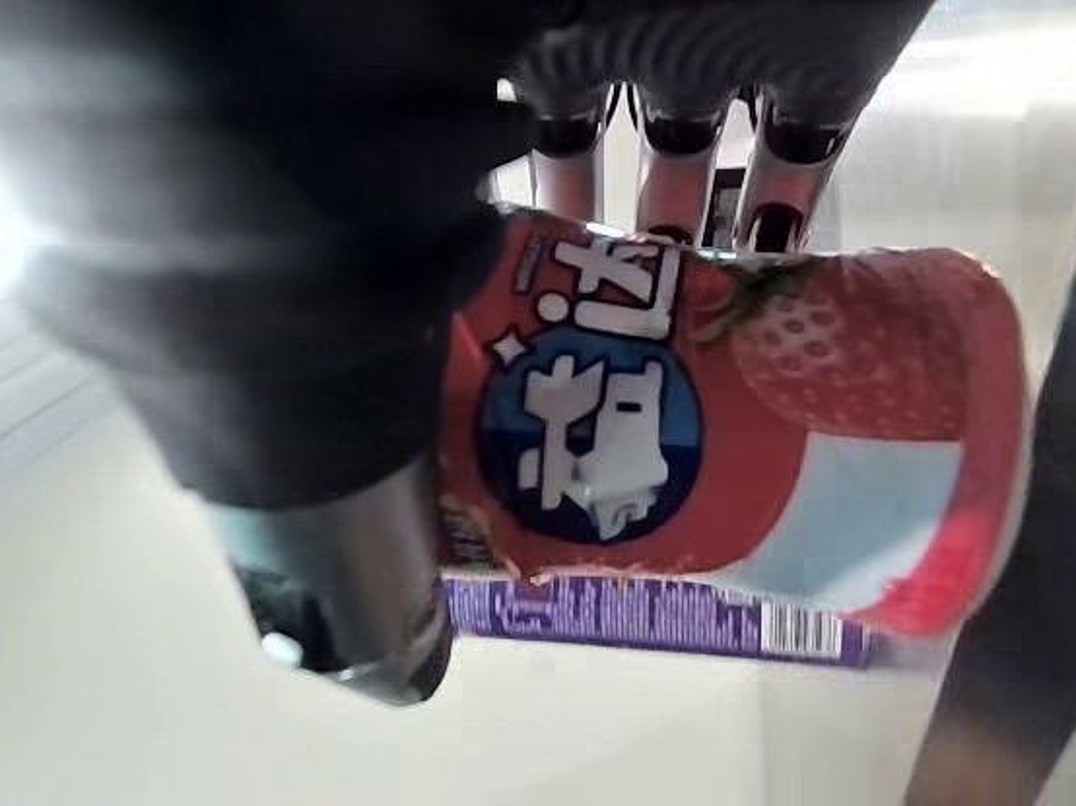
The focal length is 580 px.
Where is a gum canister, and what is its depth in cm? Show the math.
Position in the image: (742, 437)
Edge pixels: (719, 584), (751, 260)
Span in pixels = sqrt((751 - 719)**2 + (584 - 260)**2) = 326 px
True span ~ 4.9 cm
Depth = focal length * true span / span in pixels = 580 * 4.9 / 326 = 8.7 cm
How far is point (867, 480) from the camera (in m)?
0.08
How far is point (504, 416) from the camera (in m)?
0.08
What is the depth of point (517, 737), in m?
0.79
